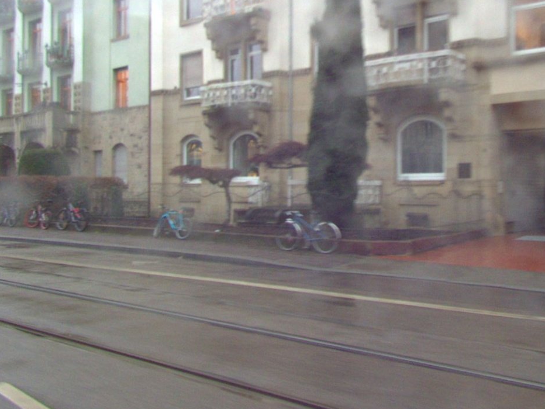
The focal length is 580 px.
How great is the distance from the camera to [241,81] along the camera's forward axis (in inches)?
1021

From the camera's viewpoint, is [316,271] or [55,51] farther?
[55,51]

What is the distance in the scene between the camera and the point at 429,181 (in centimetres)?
1831

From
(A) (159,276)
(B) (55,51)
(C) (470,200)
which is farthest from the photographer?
(B) (55,51)

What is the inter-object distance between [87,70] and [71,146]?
3.93m

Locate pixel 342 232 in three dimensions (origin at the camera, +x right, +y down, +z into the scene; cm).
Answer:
(178, 67, 1459)

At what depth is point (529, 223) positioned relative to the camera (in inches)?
773

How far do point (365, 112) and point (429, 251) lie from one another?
3.64 metres

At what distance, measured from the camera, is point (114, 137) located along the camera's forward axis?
29.5 m

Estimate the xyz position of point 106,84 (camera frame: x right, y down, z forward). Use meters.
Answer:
(-8.29, -5.87, 29.83)

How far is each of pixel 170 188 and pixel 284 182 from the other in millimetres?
6793

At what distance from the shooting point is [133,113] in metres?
28.3

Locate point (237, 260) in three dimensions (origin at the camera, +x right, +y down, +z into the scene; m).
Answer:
(-0.77, 1.21, 13.20)

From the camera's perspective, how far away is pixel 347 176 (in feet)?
46.3

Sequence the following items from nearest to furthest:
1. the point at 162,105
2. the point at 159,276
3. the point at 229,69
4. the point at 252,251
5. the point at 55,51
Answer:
1. the point at 159,276
2. the point at 252,251
3. the point at 229,69
4. the point at 162,105
5. the point at 55,51

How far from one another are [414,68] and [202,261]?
966cm

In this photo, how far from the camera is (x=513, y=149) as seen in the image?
59.4 ft

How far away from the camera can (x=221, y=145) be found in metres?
24.0

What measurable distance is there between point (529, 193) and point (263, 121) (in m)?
9.98

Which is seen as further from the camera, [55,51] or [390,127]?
[55,51]

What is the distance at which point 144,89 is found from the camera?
91.2 ft

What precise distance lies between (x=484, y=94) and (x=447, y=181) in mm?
2780

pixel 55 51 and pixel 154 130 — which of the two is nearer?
pixel 154 130
